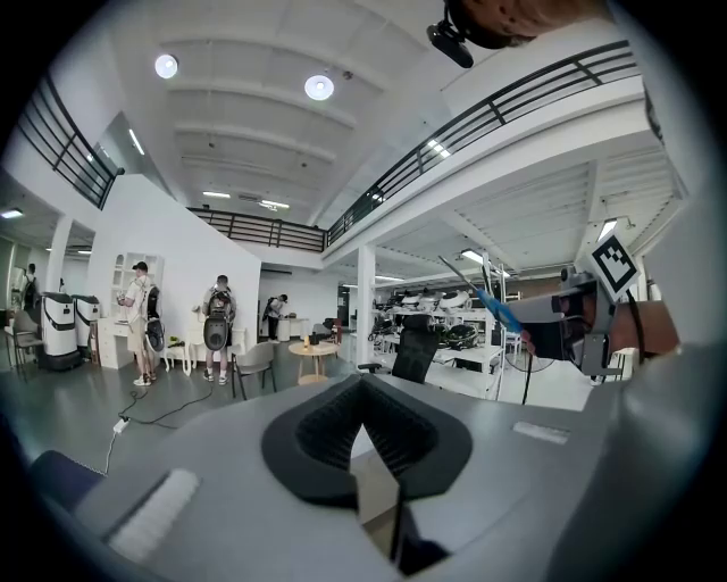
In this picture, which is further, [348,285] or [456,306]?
[348,285]

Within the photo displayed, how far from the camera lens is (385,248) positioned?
3.938m

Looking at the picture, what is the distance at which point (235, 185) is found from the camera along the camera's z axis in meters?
5.176

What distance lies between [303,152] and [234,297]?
4873 millimetres

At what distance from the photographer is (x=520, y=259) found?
4.061 meters

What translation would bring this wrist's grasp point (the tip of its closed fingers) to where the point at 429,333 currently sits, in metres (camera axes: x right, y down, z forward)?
(0.567, 0.326, 1.292)

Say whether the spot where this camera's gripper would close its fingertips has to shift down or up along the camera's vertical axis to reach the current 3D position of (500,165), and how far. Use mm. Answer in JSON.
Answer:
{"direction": "up", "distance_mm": 1227}

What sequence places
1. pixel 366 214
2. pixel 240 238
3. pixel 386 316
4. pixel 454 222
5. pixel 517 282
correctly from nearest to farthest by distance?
pixel 454 222 < pixel 386 316 < pixel 366 214 < pixel 240 238 < pixel 517 282

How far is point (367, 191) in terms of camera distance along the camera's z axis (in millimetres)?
3440

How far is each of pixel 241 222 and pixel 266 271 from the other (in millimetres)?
1654

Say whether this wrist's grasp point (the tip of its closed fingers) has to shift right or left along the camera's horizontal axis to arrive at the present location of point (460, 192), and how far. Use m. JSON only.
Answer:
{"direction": "right", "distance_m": 1.015}

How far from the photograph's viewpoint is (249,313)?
277.0 cm

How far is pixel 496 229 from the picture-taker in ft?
8.645

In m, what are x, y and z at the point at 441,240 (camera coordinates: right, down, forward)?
(1.697, -1.079, 3.472)

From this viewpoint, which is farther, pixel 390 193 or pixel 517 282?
pixel 517 282

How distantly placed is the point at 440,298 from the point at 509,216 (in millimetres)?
1969

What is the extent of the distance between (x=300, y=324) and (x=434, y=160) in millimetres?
5650

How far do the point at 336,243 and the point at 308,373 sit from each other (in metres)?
2.856

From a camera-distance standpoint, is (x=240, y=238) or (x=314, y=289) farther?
(x=314, y=289)

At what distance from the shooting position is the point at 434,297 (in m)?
2.106

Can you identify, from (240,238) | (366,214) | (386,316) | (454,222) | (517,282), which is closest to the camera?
(454,222)

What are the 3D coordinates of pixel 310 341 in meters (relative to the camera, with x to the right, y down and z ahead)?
(-0.645, 0.635, 2.004)

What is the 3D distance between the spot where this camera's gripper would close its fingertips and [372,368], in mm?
1655

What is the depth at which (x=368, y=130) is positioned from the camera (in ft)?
11.631

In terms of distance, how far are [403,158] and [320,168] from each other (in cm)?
404.6

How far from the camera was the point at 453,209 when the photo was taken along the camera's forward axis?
78.52 inches

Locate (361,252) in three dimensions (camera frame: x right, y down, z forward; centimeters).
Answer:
(-2.9, -68.6, 313.3)
